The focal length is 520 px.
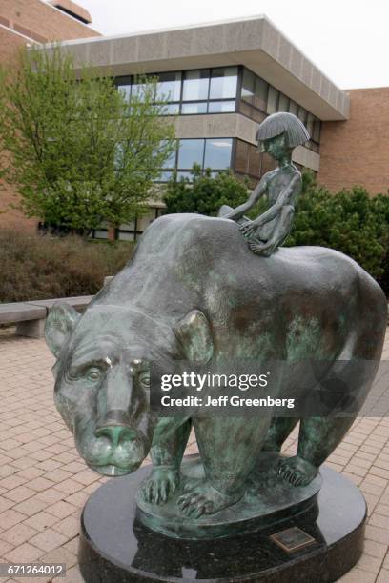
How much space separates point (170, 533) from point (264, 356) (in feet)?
3.52

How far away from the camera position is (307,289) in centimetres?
254

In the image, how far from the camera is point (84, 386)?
5.61 feet

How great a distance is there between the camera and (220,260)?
2232 mm

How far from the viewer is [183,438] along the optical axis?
9.33 ft

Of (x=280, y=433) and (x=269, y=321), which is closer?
(x=269, y=321)

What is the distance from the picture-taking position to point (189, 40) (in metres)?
21.7

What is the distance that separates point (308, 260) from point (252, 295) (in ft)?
1.94

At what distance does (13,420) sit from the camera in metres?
5.27

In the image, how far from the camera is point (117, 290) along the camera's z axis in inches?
81.4

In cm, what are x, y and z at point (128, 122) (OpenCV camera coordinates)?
(-219, -559, 1731)

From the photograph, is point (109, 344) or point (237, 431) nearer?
point (109, 344)

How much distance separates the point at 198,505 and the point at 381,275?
14.4 meters

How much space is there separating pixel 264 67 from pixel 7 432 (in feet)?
68.0

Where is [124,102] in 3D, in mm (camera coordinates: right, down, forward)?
(-2385, -6441, 17844)

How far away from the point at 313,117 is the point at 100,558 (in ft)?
97.8

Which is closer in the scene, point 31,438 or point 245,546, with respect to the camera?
point 245,546

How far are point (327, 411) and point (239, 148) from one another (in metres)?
20.5

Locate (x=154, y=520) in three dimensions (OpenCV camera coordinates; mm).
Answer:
(-203, 1174, 2684)

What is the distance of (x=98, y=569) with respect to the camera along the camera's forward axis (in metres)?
2.55

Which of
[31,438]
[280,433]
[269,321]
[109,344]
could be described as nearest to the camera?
[109,344]

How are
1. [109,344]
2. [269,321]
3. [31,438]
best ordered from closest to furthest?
1. [109,344]
2. [269,321]
3. [31,438]

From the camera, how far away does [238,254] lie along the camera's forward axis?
7.62ft
